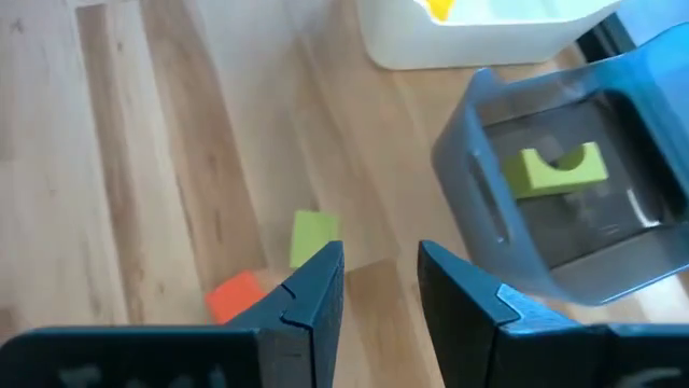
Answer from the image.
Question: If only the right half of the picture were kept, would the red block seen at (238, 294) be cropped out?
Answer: Yes.

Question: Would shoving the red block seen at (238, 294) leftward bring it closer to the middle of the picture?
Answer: No.

